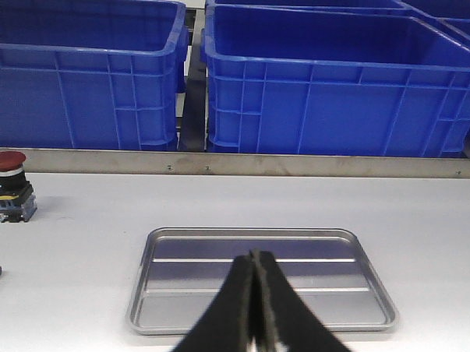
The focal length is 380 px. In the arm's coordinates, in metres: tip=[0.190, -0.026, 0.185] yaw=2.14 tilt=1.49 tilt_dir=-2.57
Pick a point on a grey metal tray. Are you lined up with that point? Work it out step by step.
Grey metal tray: at (196, 290)
Spot straight below the gripper: below the image
Error right in the image ≈ -0.049 m
Error up in the image ≈ 0.190 m
Image right, in the arm's axes = (cos(yaw), sin(yaw)) = (cos(2.14), sin(2.14)) = (-0.539, 0.842)
Image up, in the arm's axes = (-sin(yaw), cos(yaw)) = (-0.842, -0.539)
Move = error right × image right + error up × image up = -0.049 × (-0.539, 0.842) + 0.190 × (-0.842, -0.539) = (-0.134, -0.144) m
Goal = tip + move = (0.190, -0.026) + (-0.134, -0.144) = (0.056, -0.170) m
Distance to move = √((-0.134)² + (-0.144)²) = 0.197 m
Lined up (within 0.02 m)? 0.197 ≥ 0.02, so no
